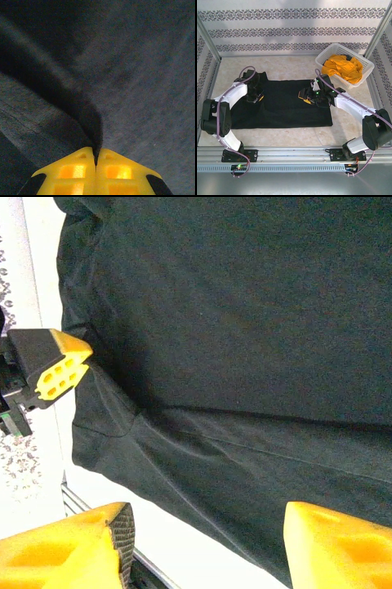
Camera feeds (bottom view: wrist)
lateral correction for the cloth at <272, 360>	Right
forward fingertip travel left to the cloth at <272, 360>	0.142 m
